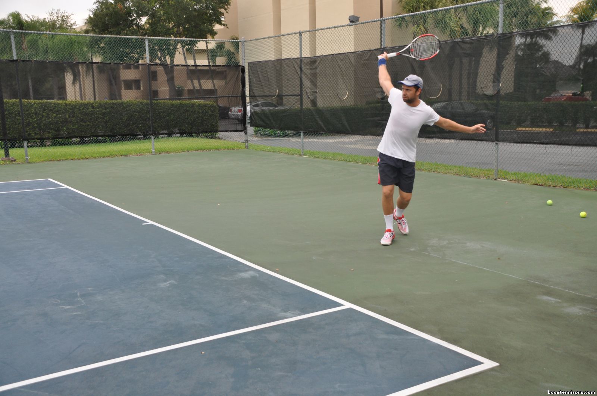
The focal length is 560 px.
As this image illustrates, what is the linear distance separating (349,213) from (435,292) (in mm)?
2887

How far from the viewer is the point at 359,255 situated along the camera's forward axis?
528 cm

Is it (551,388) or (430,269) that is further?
(430,269)

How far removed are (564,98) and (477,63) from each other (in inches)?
67.2

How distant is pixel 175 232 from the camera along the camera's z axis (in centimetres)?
619

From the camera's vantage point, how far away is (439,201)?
7715mm

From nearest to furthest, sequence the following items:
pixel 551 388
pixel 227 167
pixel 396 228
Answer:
pixel 551 388
pixel 396 228
pixel 227 167

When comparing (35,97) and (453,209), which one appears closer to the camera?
(453,209)

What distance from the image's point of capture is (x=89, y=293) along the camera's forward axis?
4.29 metres

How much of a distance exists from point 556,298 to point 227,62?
828 inches

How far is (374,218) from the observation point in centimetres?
676

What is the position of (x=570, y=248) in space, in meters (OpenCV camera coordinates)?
(2.60, 0.48, 5.38)

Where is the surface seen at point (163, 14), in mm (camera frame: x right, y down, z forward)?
(-7805, -10583, 32438)

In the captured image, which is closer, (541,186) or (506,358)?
(506,358)

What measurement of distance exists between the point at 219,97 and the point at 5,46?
635 centimetres

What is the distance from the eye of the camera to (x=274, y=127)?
14281 mm

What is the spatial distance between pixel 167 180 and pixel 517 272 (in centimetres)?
671

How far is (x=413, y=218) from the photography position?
6.75 m

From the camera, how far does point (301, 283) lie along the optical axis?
4488 mm

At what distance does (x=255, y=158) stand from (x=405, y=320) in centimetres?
975

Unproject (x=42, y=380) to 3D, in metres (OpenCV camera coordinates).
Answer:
(-1.36, 0.97, 2.98)

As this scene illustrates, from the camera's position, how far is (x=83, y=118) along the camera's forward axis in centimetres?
1291

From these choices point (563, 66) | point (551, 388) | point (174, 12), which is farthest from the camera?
point (174, 12)
